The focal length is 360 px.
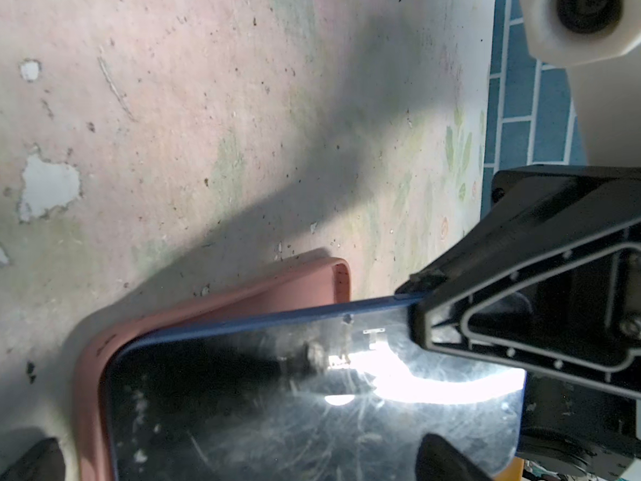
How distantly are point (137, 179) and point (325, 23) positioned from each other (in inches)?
5.07

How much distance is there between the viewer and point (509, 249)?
12.9 cm

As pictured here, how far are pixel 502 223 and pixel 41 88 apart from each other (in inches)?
6.00

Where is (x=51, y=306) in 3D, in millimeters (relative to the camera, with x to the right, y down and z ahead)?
(-68, 16, 79)

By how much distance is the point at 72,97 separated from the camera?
0.080m

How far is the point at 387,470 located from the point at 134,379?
0.088 metres

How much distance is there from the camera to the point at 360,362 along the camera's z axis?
0.118 metres

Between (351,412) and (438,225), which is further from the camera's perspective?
(438,225)

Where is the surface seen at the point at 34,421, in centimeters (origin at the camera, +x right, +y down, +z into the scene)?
(-7.2, 4.3, 7.7)

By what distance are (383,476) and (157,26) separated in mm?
151

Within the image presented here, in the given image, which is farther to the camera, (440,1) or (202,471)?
(440,1)

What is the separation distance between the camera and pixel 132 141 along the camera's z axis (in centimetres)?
9.6

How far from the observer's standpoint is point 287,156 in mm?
164

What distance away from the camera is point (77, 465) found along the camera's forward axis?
0.088 m

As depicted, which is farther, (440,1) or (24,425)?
(440,1)

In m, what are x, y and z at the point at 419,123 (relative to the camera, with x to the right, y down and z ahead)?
(0.076, -0.088, 0.321)

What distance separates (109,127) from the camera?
0.089m

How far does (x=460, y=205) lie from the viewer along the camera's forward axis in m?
0.491

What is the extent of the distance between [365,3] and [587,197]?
0.150m

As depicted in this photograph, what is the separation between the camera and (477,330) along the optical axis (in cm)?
12.5

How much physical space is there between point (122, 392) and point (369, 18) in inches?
8.82

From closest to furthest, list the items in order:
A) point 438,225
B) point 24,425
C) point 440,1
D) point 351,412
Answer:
point 24,425
point 351,412
point 440,1
point 438,225

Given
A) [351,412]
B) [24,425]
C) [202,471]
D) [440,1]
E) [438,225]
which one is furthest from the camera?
[438,225]
